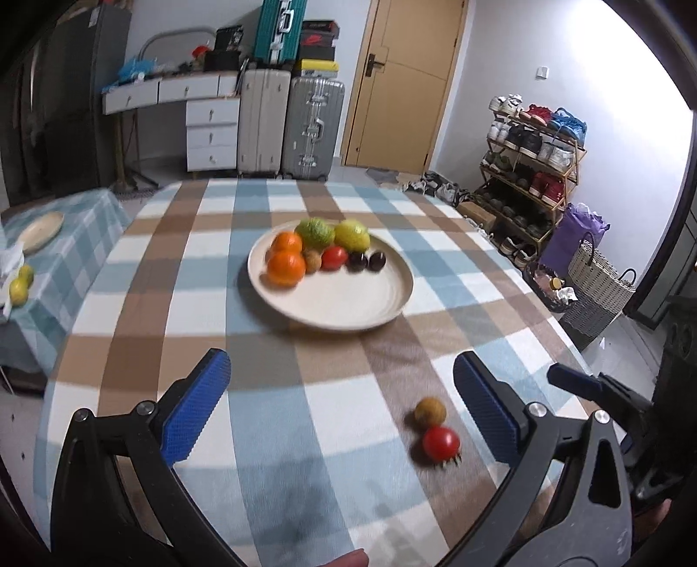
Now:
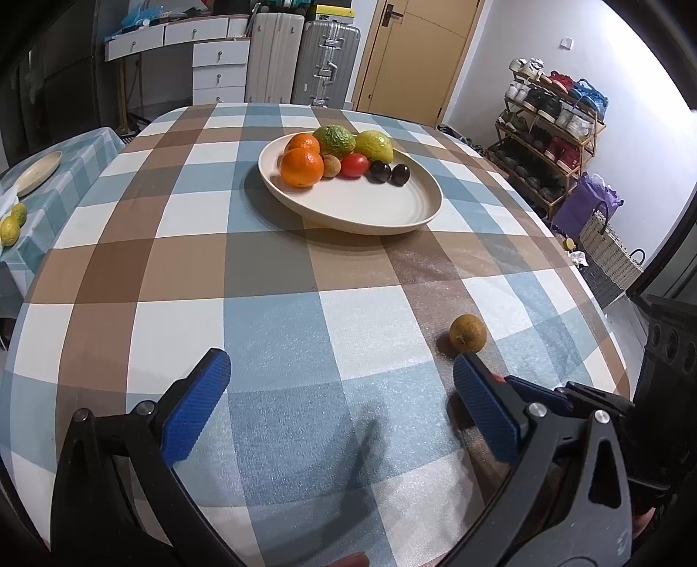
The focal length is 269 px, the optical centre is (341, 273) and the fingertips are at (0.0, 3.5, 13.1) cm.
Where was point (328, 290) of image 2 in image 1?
[311, 384]
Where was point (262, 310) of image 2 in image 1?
[259, 403]
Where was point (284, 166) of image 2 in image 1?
[270, 269]
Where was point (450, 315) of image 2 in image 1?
[416, 396]
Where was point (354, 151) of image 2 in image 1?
[333, 243]
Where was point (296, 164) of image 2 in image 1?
[280, 269]
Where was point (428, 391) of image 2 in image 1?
[395, 461]
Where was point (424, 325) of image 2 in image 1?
[393, 407]
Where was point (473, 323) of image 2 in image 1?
[433, 405]
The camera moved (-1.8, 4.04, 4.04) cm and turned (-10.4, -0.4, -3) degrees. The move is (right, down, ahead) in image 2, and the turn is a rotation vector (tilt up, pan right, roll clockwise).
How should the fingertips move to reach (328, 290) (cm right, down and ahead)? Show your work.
Same point in image 1: (311, 384)
Lens distortion: too large to triangulate
Depth by eye ≈ 18.4 cm
Right of the camera = (x − centre x) × depth ÷ focal length = (328 − 341) × 18.4 ÷ 269 = -0.9 cm
Down from the camera = (y − centre y) × depth ÷ focal length = (290 − 273) × 18.4 ÷ 269 = 1.2 cm
Offset = (right, down, depth) − fingertips = (-0.9, 1.2, 18.4) − (0.0, 3.5, 13.1) = (-0.9, -2.3, 5.3) cm
Between the fingers? no
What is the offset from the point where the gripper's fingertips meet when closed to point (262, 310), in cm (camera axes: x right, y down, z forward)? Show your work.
Same point in image 1: (259, 403)
Lens distortion: too large to triangulate
Depth by eye ≈ 16.3 cm
Right of the camera ≈ -5.0 cm
Down from the camera ≈ 2.3 cm
Offset = (right, down, depth) − fingertips = (-5.0, 2.3, 16.3) − (0.0, 3.5, 13.1) = (-5.0, -1.2, 3.2) cm
Between the fingers? no
